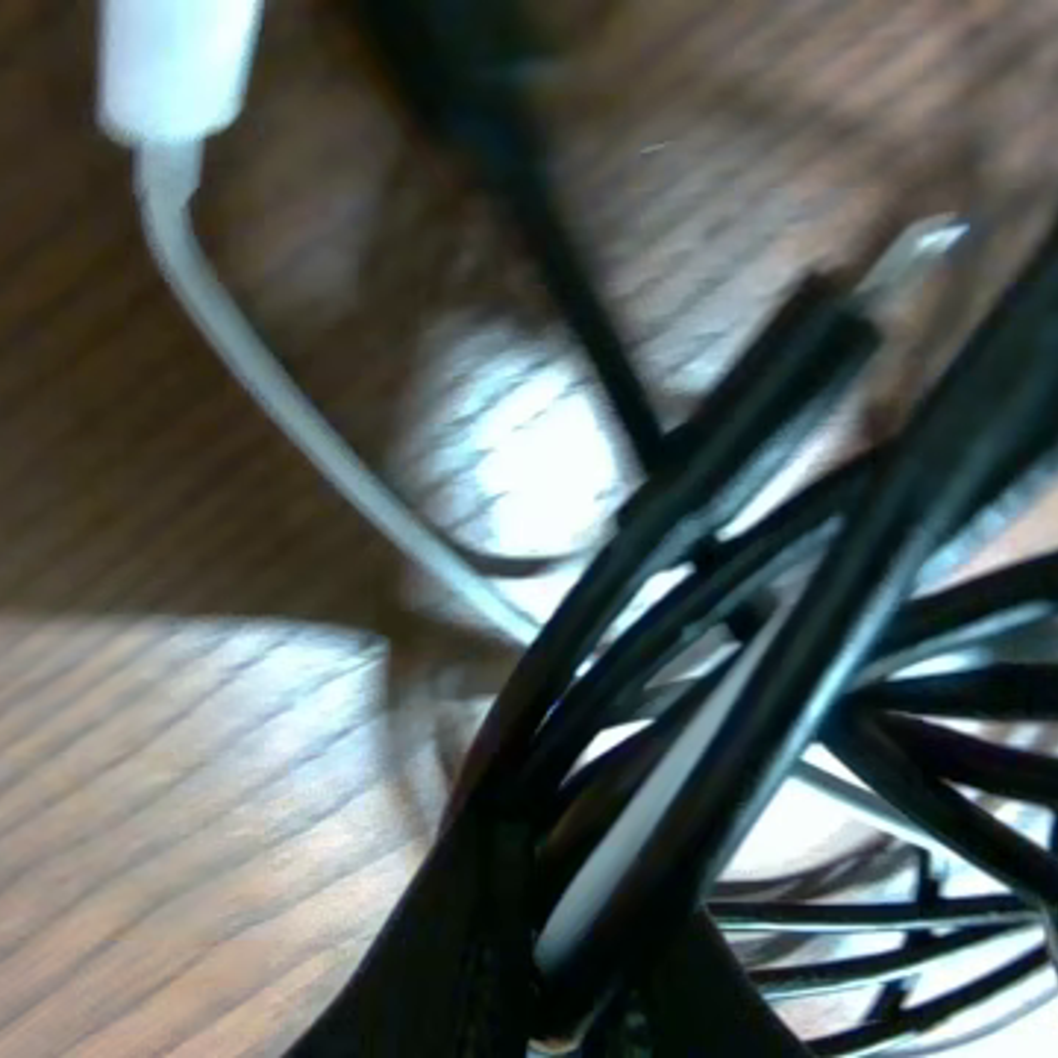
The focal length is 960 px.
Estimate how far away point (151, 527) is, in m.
0.099
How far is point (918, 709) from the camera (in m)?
0.088
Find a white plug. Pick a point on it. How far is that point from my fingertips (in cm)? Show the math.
Where the fingertips would meet: at (545, 868), depth ≈ 9.5 cm
White plug: at (177, 42), depth ≈ 8.0 cm
Forward = object depth - fingertip depth = 8.0 - 9.5 = -1.5 cm
Right of the fingertips ≈ -3.1 cm
Down from the fingertips ≈ -7.5 cm
Total distance = √(forward² + right² + down²) = √((-1.5)² + (-3.1)² + (-7.5)²) = 8.3 cm
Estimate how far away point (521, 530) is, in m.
0.113
